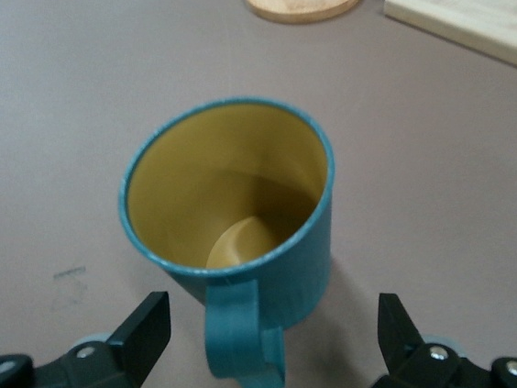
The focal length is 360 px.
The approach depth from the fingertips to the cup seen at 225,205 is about 4.4 centimetres.
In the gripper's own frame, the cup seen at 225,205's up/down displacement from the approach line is 4.4 centimetres up.
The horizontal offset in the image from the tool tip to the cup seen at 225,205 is 3.1 centimetres to the left.
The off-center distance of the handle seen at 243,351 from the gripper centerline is 0.6 centimetres to the left.
